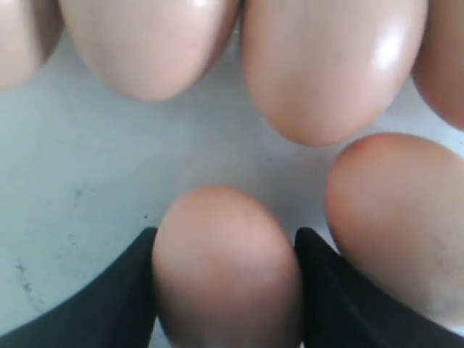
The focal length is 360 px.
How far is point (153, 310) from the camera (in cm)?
10.5
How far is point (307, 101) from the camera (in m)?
0.08
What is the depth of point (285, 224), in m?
0.13
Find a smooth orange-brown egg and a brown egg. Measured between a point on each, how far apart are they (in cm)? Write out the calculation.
Smooth orange-brown egg: pixel (31, 23), depth ~ 8.3 cm
Brown egg: pixel (228, 279), depth ~ 8.3 cm
Offset in the image plane ~ 7.5 cm
Depth offset = 8.3 - 8.3 = 0.0 cm
Total distance = sqrt(offset in the image plane**2 + depth offset**2) = sqrt(7.5**2 + 0.0**2) = 7.5 cm
